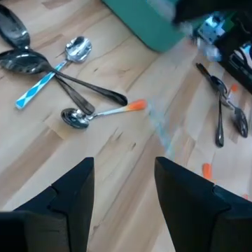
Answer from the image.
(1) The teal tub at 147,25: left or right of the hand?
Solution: right
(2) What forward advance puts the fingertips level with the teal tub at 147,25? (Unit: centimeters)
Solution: 38.9 cm
